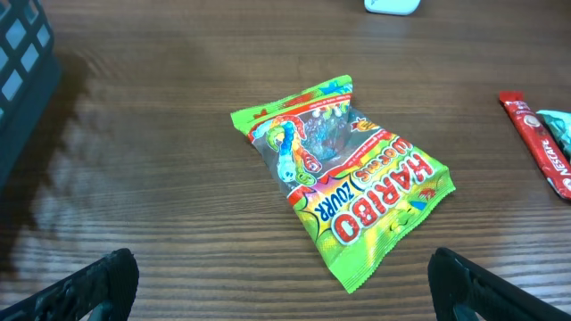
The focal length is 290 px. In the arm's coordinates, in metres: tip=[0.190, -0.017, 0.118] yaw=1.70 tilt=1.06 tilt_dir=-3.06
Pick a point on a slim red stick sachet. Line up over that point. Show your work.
Slim red stick sachet: pixel (548, 155)
Spot straight below the gripper: (266, 314)
Gap right in the picture ≈ 0.296 m
Gap up in the picture ≈ 0.155 m
Picture right, in the arm's axes = (cos(yaw), sin(yaw)) = (cos(1.70), sin(1.70)) = (-0.129, 0.992)
Picture up, in the arm's axes = (-sin(yaw), cos(yaw)) = (-0.992, -0.129)
Move = gap right × picture right + gap up × picture up = 0.296 × (-0.129, 0.992) + 0.155 × (-0.992, -0.129) = (-0.192, 0.274) m
Goal = tip + move = (0.190, -0.017) + (-0.192, 0.274) = (-0.002, 0.257) m
Length of the move = √((-0.192)² + 0.274²) = 0.335 m
Lined up before moving (within 0.02 m)? 0.335 ≥ 0.02, so no
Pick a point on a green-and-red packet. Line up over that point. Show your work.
Green-and-red packet: pixel (363, 184)
Spot straight below the gripper: (266, 314)
Gap right in the picture ≈ 0.075 m
Gap up in the picture ≈ 0.094 m
Picture right, in the arm's axes = (cos(yaw), sin(yaw)) = (cos(1.70), sin(1.70)) = (-0.129, 0.992)
Picture up, in the arm's axes = (-sin(yaw), cos(yaw)) = (-0.992, -0.129)
Move = gap right × picture right + gap up × picture up = 0.075 × (-0.129, 0.992) + 0.094 × (-0.992, -0.129) = (-0.103, 0.062) m
Goal = tip + move = (0.190, -0.017) + (-0.103, 0.062) = (0.087, 0.045) m
Length of the move = √((-0.103)² + 0.062²) = 0.120 m
Lined up before moving (within 0.02 m)? 0.120 ≥ 0.02, so no
